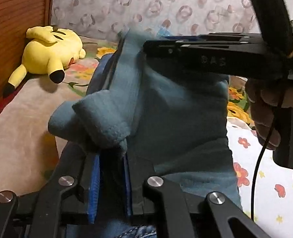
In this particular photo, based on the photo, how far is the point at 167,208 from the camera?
0.223 ft

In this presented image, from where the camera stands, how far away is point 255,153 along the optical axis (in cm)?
37.5

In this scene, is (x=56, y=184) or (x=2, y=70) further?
(x=2, y=70)

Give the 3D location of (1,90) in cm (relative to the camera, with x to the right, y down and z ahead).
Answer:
(-57.4, -10.0, 64.8)

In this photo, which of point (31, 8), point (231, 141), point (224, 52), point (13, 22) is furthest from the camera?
point (31, 8)

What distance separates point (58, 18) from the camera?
1.72 m

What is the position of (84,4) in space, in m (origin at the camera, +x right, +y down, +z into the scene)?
(-0.567, -1.099, 1.651)

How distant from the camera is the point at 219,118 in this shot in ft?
0.62

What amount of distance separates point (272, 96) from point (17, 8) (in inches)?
33.58

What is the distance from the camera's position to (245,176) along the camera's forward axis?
317 millimetres

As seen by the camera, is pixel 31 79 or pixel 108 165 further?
pixel 31 79

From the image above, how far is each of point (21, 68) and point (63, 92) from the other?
243mm

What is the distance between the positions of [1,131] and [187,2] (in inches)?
73.76

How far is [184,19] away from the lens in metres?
1.79

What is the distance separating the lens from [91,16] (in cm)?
173.6

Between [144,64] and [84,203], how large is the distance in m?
0.16

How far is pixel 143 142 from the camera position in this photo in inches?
6.53
